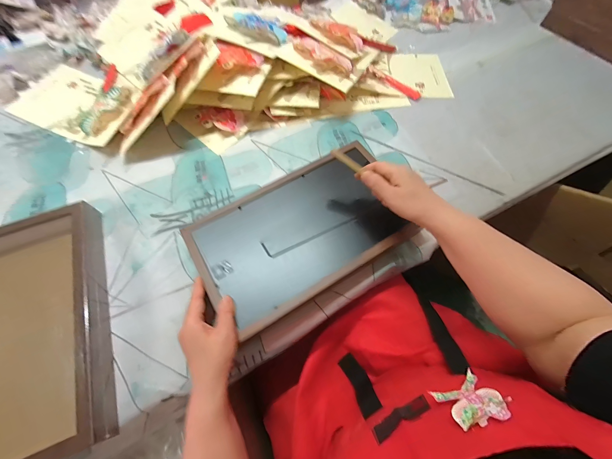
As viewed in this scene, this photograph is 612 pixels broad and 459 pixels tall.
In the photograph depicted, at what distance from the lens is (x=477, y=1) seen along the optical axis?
0.800m

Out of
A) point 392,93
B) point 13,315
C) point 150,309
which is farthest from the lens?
point 392,93

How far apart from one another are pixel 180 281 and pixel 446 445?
387 mm

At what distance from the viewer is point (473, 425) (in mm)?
209

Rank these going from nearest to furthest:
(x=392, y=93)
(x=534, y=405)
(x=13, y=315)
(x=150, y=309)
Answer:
1. (x=534, y=405)
2. (x=150, y=309)
3. (x=13, y=315)
4. (x=392, y=93)

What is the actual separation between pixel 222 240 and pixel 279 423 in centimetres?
33.1

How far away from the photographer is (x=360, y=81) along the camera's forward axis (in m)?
0.615

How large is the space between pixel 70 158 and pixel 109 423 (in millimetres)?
494

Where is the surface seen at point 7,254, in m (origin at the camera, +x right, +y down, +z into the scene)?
(-0.517, 0.044, 0.448)

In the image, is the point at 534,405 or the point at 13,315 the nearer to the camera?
the point at 534,405

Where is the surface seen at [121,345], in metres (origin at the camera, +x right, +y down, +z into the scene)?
(-0.266, 0.167, 0.373)

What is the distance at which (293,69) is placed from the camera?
1.794 ft

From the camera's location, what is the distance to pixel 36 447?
393 millimetres

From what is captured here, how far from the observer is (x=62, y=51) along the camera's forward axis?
660 mm

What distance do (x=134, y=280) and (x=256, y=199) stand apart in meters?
0.235

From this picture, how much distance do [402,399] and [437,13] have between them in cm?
99.4

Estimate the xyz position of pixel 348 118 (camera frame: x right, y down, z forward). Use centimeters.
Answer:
(9.4, -24.7, 57.7)

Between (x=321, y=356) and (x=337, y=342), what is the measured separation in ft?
0.127

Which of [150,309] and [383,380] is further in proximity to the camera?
[383,380]

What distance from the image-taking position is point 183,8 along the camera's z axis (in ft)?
2.178

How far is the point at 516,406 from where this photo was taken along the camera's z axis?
20.8 centimetres

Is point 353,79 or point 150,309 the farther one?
point 353,79

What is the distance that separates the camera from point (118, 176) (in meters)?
0.503
